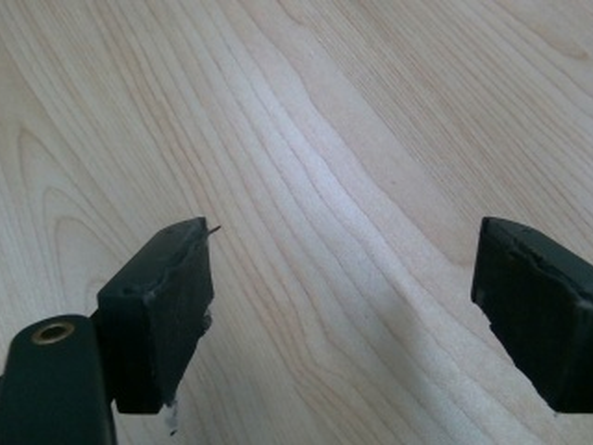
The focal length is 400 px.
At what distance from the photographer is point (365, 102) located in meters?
0.172

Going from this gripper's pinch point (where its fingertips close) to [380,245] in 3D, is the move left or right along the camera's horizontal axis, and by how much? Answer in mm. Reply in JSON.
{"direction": "right", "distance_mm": 19}

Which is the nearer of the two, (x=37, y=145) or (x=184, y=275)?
(x=184, y=275)

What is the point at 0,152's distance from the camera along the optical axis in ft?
0.561

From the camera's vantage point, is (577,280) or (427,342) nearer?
(577,280)

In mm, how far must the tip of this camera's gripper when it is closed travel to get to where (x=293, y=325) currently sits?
47

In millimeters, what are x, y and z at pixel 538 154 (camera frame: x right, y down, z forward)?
(100, -28, 162)

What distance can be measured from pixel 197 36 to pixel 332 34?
2.44 inches

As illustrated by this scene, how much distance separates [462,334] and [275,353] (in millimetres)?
67

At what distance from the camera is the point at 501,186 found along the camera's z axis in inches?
6.25

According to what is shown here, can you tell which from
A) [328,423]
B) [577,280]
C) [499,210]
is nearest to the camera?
[577,280]

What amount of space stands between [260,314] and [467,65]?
0.458ft

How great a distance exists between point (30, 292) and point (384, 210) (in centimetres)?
13.7

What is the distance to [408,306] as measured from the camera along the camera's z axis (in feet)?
0.479

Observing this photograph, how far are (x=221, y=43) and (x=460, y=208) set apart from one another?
12.8 cm

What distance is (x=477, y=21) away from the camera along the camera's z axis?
7.21 inches

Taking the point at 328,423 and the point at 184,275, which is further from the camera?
the point at 328,423

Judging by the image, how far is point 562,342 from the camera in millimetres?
69

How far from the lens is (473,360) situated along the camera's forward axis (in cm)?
13.9

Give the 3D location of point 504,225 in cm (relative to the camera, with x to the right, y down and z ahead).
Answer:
(4.8, 0.1, 9.1)

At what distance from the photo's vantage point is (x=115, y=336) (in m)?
0.068

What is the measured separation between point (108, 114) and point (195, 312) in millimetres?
123

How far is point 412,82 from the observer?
174mm

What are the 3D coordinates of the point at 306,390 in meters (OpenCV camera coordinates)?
(0.004, 0.058, 0.139)

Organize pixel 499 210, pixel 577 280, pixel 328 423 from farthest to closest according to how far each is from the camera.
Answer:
1. pixel 499 210
2. pixel 328 423
3. pixel 577 280

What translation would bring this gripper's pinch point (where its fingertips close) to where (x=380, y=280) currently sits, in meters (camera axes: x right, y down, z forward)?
(0.019, 0.015, 0.037)

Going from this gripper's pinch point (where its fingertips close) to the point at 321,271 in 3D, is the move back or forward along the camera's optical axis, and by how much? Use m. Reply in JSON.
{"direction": "forward", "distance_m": 0.039}
